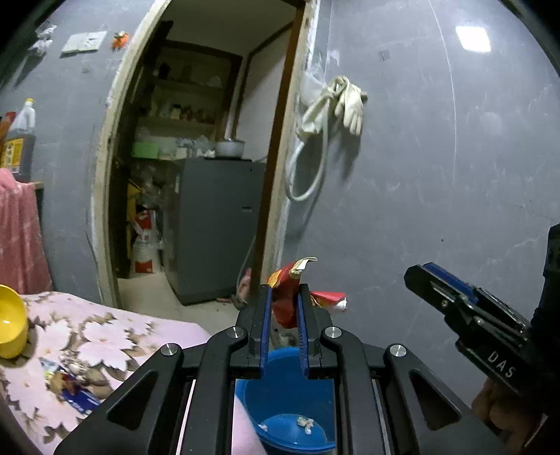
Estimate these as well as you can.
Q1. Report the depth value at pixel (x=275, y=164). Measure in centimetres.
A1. 88.9 cm

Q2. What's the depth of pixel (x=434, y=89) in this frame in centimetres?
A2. 43.0 cm

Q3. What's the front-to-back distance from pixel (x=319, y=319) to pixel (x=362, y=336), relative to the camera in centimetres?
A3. 60.8 cm

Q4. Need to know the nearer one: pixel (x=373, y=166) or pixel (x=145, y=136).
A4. pixel (x=373, y=166)

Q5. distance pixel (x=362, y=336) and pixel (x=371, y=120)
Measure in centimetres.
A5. 79.2 cm

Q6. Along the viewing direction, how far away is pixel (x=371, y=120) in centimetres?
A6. 65.0 cm

